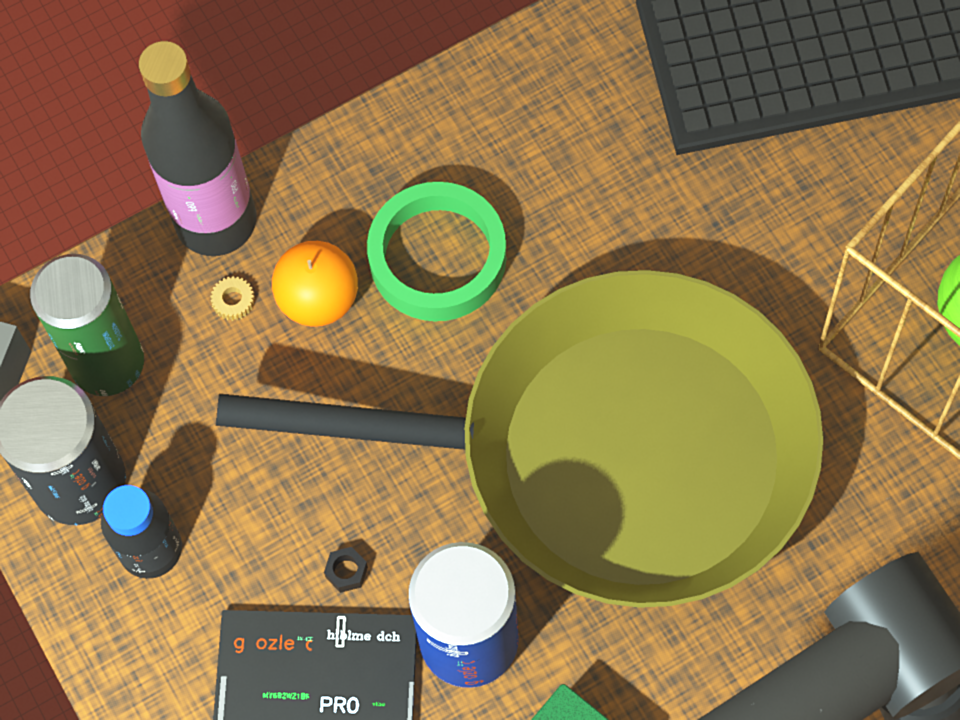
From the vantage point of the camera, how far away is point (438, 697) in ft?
4.927

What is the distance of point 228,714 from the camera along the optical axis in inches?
58.71

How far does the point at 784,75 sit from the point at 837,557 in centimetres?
36.0

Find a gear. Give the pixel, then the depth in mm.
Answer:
(232, 309), 1601 mm

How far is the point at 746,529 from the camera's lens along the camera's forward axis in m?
1.533

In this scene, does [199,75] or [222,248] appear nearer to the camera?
[222,248]

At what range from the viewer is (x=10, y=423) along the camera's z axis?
145.3 centimetres

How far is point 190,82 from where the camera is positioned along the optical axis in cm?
144.1

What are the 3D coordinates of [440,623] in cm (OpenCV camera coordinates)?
(-2.4, 16.2, 139.5)

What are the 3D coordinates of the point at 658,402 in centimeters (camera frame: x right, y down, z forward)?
(12.4, 2.9, 156.9)

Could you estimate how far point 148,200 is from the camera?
2586 mm

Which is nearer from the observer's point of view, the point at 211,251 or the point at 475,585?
the point at 475,585

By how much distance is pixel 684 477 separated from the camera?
1.548 metres

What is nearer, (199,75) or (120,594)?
(120,594)

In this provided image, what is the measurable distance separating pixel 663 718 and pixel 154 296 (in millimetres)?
469

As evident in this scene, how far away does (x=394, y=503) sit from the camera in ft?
5.094

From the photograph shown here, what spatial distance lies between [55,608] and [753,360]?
0.506m

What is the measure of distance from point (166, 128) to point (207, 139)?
3.0cm
